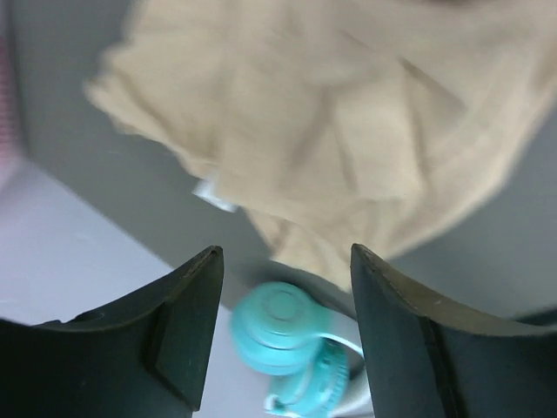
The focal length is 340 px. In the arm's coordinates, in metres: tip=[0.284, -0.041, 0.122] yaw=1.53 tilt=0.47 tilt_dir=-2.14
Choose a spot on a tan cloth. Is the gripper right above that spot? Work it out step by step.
Tan cloth: at (364, 122)
Spot straight below the gripper: (346, 155)
Error right in the image ≈ 0.008 m
Error up in the image ≈ 0.023 m
Image right, in the arm's axes = (cos(yaw), sin(yaw)) = (cos(1.53), sin(1.53)) = (0.041, 0.999)
Image up, in the arm's axes = (-sin(yaw), cos(yaw)) = (-0.999, 0.041)
Move = error right · image right + error up · image up = 0.008 · (0.041, 0.999) + 0.023 · (-0.999, 0.041) = (-0.023, 0.009) m
Target = tip + move = (0.284, -0.041) + (-0.023, 0.009) = (0.261, -0.032) m
Length of the move = √((-0.023)² + 0.009²) = 0.025 m
Lined up (within 0.02 m)? 0.025 ≥ 0.02, so no
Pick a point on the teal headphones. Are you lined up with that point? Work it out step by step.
Teal headphones: at (291, 339)
Spot straight below the gripper: (346, 155)
Error right in the image ≈ -0.022 m
Error up in the image ≈ -0.157 m
Image right, in the arm's axes = (cos(yaw), sin(yaw)) = (cos(1.53), sin(1.53)) = (0.041, 0.999)
Image up, in the arm's axes = (-sin(yaw), cos(yaw)) = (-0.999, 0.041)
Move = error right · image right + error up · image up = -0.022 · (0.041, 0.999) + (-0.157) · (-0.999, 0.041) = (0.156, -0.028) m
Target = tip + move = (0.284, -0.041) + (0.156, -0.028) = (0.440, -0.069) m
Length of the move = √(0.156² + (-0.028)²) = 0.158 m
Lined up (within 0.02 m)? 0.158 ≥ 0.02, so no
